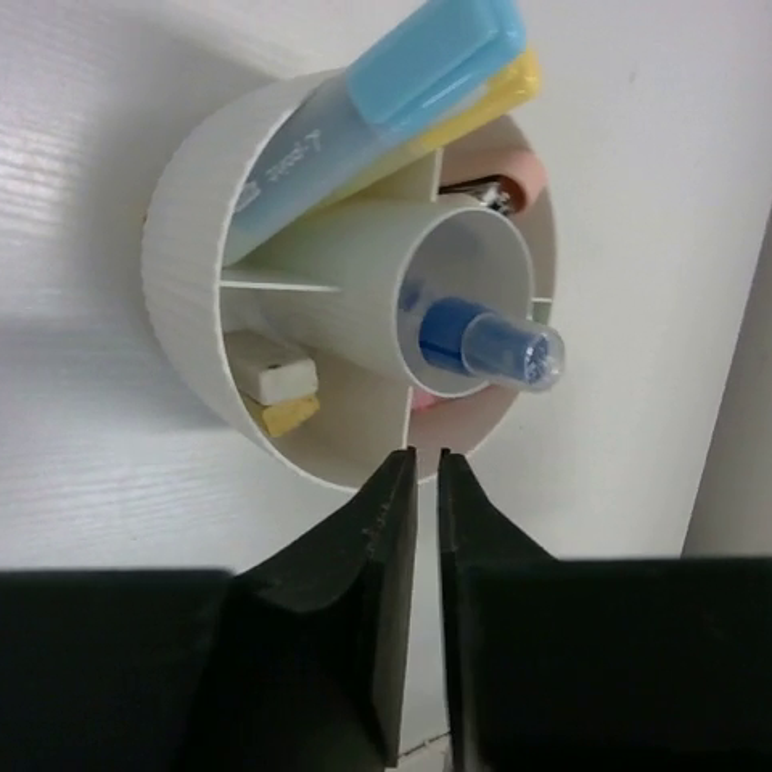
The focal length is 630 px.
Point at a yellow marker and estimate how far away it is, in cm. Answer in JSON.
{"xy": [515, 84], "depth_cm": 17.6}
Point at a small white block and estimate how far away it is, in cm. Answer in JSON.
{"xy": [272, 370], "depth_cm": 20.2}
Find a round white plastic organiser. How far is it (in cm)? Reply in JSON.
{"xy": [200, 298], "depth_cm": 17.3}
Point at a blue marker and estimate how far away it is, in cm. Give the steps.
Pixel: (454, 44)
Edges: (328, 80), (384, 151)
Apparent span = sqrt((384 - 328)^2 + (151 - 80)^2) = 90 px
Real span: about 2.3 cm
Depth = focal length * real span / apparent span = 630 * 2.3 / 90 = 16.1 cm
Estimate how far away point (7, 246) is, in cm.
21.0
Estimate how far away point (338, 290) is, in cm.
19.0
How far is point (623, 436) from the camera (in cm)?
52.2
